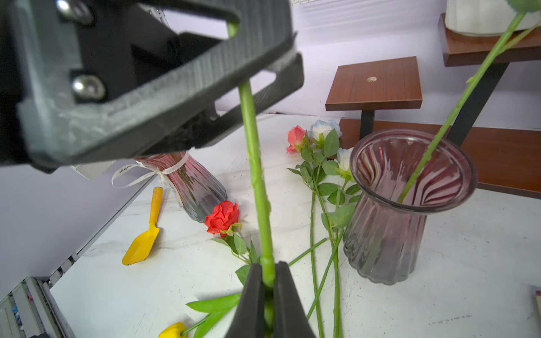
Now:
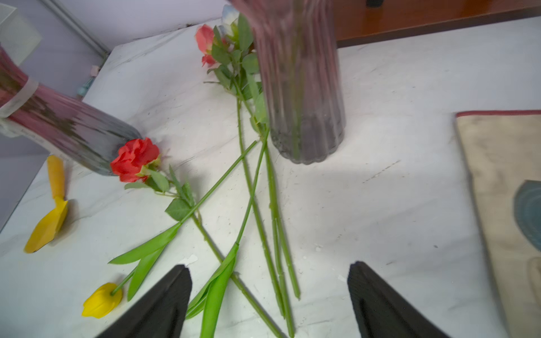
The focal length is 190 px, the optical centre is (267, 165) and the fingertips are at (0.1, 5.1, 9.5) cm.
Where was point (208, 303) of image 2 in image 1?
out of view
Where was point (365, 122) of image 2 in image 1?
[435, 259]
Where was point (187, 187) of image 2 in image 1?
[261, 261]
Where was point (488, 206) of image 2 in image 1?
out of view
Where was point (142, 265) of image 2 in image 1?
[209, 319]
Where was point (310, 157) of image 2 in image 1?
[380, 277]
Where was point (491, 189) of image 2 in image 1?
out of view
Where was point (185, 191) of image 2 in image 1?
[259, 263]
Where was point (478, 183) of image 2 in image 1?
out of view
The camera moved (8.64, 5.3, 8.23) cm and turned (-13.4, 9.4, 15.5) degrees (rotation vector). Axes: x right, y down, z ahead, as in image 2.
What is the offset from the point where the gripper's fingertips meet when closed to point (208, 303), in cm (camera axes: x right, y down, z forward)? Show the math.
Same point in image 1: out of view, so can't triangulate
Depth by eye ≈ 21.7 cm
Right of the camera ≈ -6.7 cm
Down from the camera ≈ 14.8 cm
From the fingertips = (right, down, depth) − fingertips = (-6.7, 14.8, 21.7) − (0.1, 5.1, 9.5) = (-6.8, 9.7, 12.2) cm
Would closing now pinch that exact spot? no
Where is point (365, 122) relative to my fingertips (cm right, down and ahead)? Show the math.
Same point in image 1: (435, 259)
Lens distortion: small, but non-square pixels can throw off triangulation
Depth by eye ≈ 27.5 cm
Right of the camera ≈ 14.3 cm
Down from the camera ≈ -5.9 cm
From the fingertips = (right, down, depth) − fingertips = (14.3, -5.9, 27.5) − (0.1, 5.1, 9.5) = (14.2, -11.0, 18.0) cm
Would closing now pinch that exact spot? no
